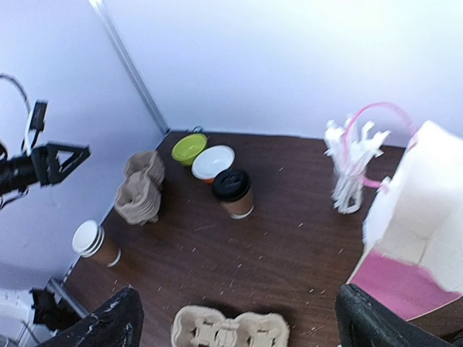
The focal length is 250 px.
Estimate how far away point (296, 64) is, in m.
0.566
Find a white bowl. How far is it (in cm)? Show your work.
Location: (215, 159)
Endpoints: (194, 175), (231, 148)
Size in the image = √((231 − 194)² + (175 − 148)²) = 46 px
True size ≈ 12.2 cm
Distance = focal length × true size ÷ size in the image = 250 × 12.2 ÷ 46 = 66.3 cm
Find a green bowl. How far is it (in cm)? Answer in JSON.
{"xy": [192, 144], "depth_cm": 79.1}
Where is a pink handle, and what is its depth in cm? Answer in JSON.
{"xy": [409, 123], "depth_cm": 52.3}
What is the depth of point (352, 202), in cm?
48.9
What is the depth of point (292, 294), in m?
0.422
